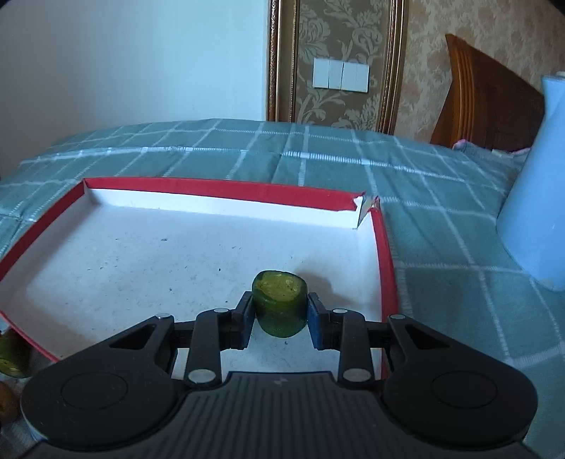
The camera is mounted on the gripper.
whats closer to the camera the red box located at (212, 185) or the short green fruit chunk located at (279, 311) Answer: The short green fruit chunk
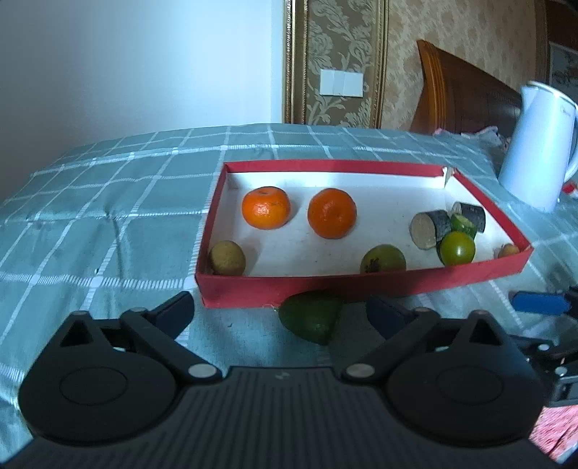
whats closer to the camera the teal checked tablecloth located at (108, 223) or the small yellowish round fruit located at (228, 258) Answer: The small yellowish round fruit
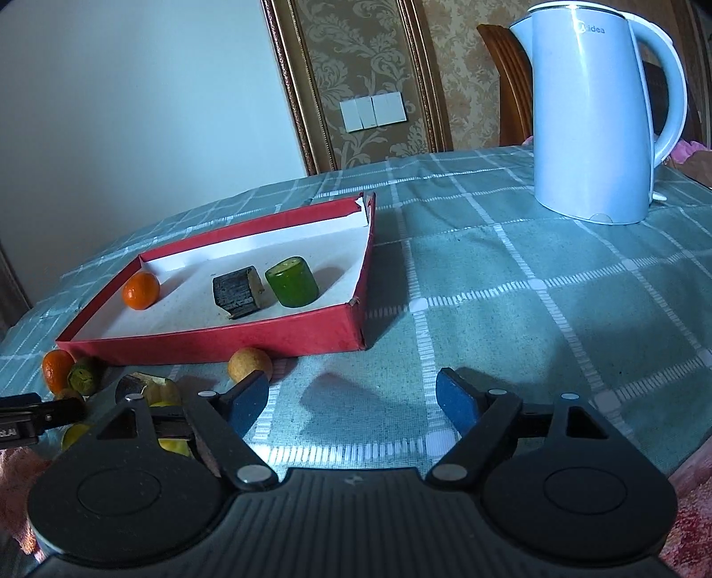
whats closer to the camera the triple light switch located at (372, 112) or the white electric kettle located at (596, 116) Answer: The white electric kettle
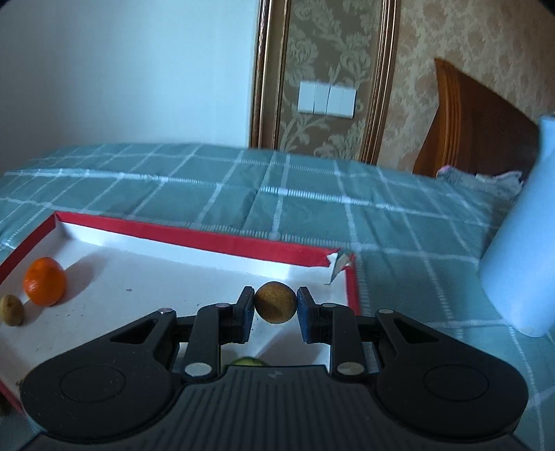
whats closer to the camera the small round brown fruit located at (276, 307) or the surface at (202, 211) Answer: The small round brown fruit located at (276, 307)
